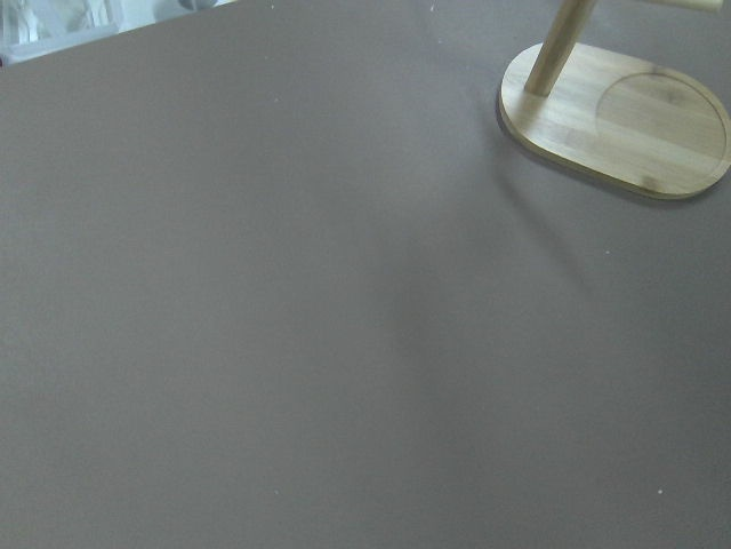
**Question:** In this picture, how far from the camera is point 80,199? In m, please. Tell me briefly.
**Answer:** 0.46m from the camera.

**Question:** In this picture, how far from the camera is point 508,469? In m, please. Tell me briefly.
**Answer:** 0.40m from the camera.

**Question:** In this picture, how far from the camera is point 279,420? In m, please. Tell me briefly.
**Answer:** 0.40m from the camera.

**Question:** In this picture, how far from the camera is point 32,288? In m, please. Tell me briefly.
**Answer:** 0.44m from the camera.

**Question:** In this picture, how far from the camera is point 620,311? In m, please. Tell me briefly.
**Answer:** 0.44m from the camera.

**Question:** In this picture, how far from the camera is point 128,137? In m, please. Tell me briefly.
**Answer:** 0.48m from the camera.

